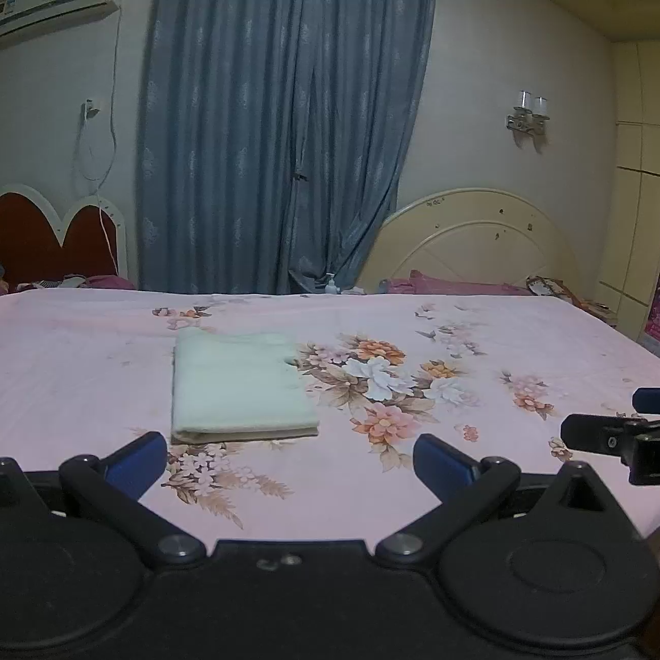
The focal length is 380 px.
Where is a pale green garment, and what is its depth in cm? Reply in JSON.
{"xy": [239, 387], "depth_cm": 51.1}
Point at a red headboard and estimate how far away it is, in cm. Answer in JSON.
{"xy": [30, 235], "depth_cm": 166.4}
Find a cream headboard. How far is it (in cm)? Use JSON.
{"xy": [479, 239], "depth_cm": 202.4}
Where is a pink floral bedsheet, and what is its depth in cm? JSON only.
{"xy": [45, 387], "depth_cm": 49.5}
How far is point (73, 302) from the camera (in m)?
0.77
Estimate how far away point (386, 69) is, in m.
1.55
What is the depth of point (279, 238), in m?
1.88
